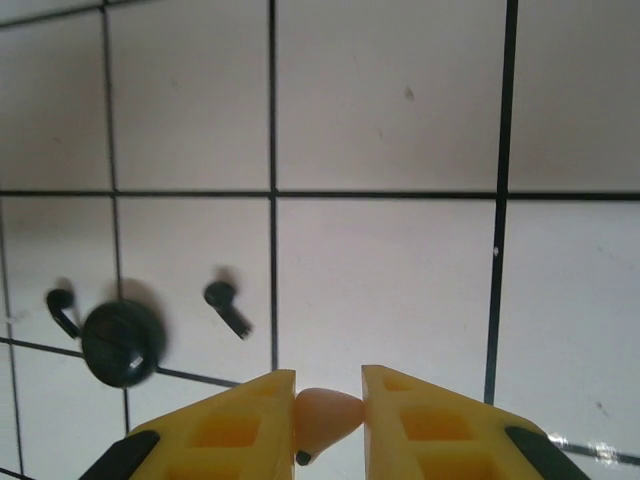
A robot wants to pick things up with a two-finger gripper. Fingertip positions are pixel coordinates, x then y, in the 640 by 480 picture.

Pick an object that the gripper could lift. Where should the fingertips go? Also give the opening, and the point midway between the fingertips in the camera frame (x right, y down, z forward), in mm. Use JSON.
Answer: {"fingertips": [[106, 282], [154, 398]], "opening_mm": 71, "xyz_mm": [-108, 55, 223]}

